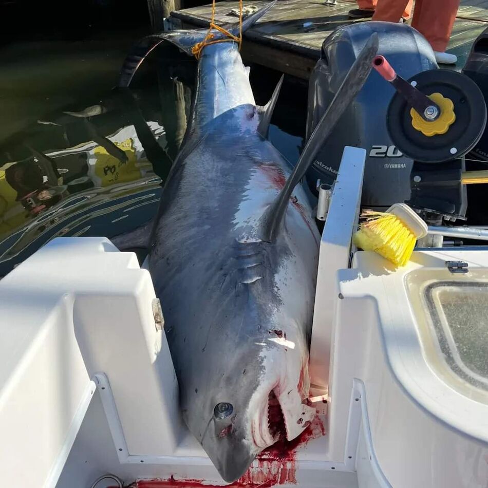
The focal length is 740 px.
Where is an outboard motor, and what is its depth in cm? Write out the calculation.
Pixel: (367, 108)
Edge pixels: (362, 203), (371, 21)
Apparent size = sqrt((371 - 362)^2 + (203 - 21)^2) = 182 px
Physical size ≈ 81.7 cm
Distance from the camera = focal length * physical size / apparent size = 740 * 81.7 / 182 = 332.2 cm
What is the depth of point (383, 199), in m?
3.304
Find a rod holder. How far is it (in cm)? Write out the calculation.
Pixel: (323, 201)
Edge pixels: (321, 220), (326, 184)
Apparent size = sqrt((326 - 321)^2 + (220 - 184)^2) = 36 px
Physical size ≈ 12.1 cm
Distance from the camera = focal length * physical size / apparent size = 740 * 12.1 / 36 = 248.7 cm
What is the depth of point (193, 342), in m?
2.457
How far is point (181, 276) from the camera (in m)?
2.770
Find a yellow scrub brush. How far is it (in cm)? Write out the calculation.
Pixel: (391, 232)
Edge pixels: (353, 238), (427, 228)
Apparent size = sqrt((427 - 353)^2 + (238 - 228)^2) = 75 px
Physical size ≈ 20.5 cm
Distance from the camera = focal length * physical size / apparent size = 740 * 20.5 / 75 = 202.3 cm
